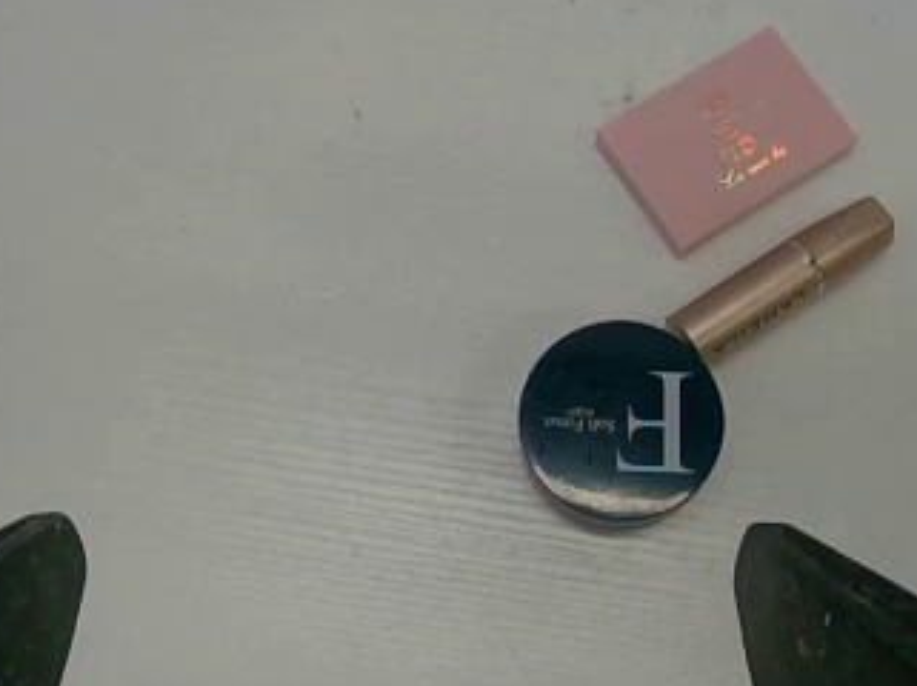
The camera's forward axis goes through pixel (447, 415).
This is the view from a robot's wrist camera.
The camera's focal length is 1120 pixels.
Prompt: Using the camera axes x right, y down, z forward, what are the x, y, z coordinates of the pink palette in metres?
Response: (0.095, -0.093, 0.379)

Prompt: Determine the vector, in metres, from the camera's origin to the blue compact, with components along x right, y down, z forward.
Response: (0.052, 0.001, 0.342)

Prompt: Can you work out the 3D position of the rose tube relative to the camera? Please use x right, y down, z forward and give the numbers in metres.
Response: (0.106, -0.046, 0.358)

